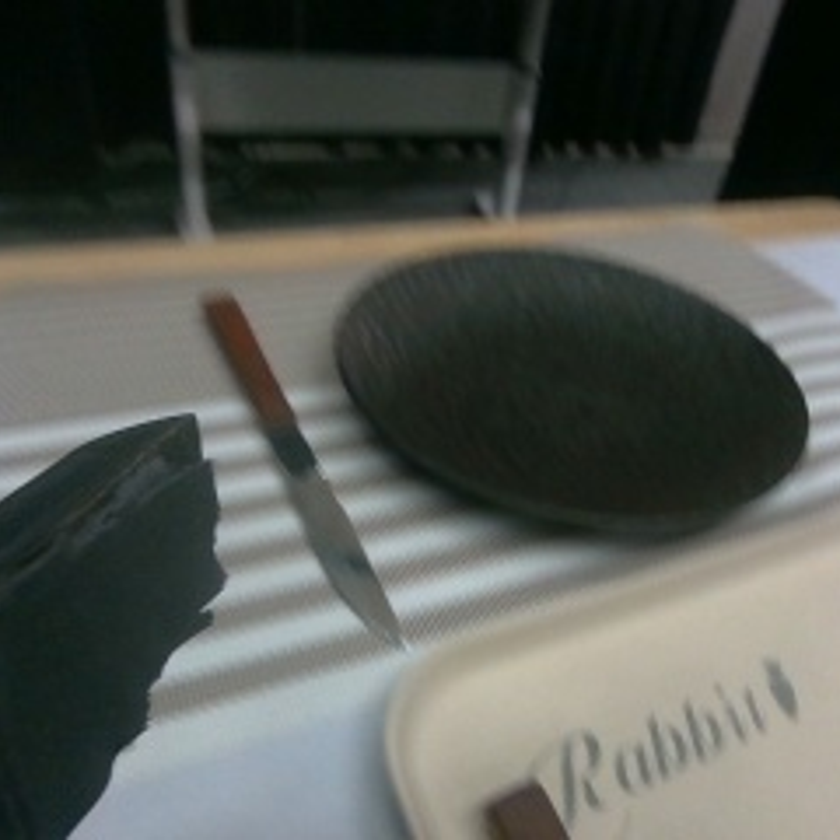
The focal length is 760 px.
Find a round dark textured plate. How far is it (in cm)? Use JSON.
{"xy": [579, 393], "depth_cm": 34.3}
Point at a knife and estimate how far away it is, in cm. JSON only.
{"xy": [334, 540], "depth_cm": 26.1}
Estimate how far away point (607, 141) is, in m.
2.519
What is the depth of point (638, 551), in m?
0.281
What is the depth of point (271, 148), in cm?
209.0
